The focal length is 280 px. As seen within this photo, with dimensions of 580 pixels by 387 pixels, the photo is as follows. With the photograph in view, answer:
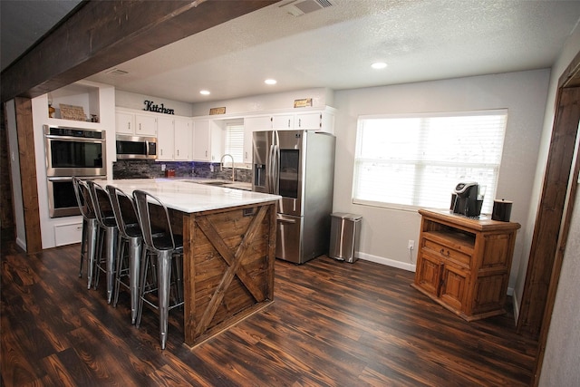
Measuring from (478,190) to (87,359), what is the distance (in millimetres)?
3698

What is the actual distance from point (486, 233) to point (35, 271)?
15.9ft

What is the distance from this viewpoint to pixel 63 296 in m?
2.74

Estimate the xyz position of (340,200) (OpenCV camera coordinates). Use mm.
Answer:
(780, 112, 4367)

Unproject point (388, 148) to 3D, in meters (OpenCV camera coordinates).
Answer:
(1.38, -0.64, 3.96)

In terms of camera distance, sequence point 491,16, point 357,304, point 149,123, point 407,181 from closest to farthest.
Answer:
point 491,16, point 357,304, point 407,181, point 149,123

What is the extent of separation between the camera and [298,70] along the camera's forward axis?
11.0 feet

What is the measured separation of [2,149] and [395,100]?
245 inches

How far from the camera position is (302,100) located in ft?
14.2

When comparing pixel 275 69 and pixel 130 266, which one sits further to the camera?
pixel 275 69

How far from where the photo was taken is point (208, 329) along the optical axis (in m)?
2.31

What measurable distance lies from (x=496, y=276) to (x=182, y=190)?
10.5 feet

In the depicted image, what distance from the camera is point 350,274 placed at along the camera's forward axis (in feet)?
11.9

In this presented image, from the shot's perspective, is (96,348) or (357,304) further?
(357,304)

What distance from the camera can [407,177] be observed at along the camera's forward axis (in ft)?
12.6

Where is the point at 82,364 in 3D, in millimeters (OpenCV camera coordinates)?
(-1401, 1154, 1896)

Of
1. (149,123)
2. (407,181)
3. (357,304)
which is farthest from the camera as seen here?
(149,123)

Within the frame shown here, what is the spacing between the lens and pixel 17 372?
181cm

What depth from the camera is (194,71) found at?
3.56 meters

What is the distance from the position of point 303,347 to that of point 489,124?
3172 mm

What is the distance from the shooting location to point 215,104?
559 centimetres

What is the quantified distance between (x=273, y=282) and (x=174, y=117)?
4.23 metres

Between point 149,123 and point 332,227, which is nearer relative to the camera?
point 332,227
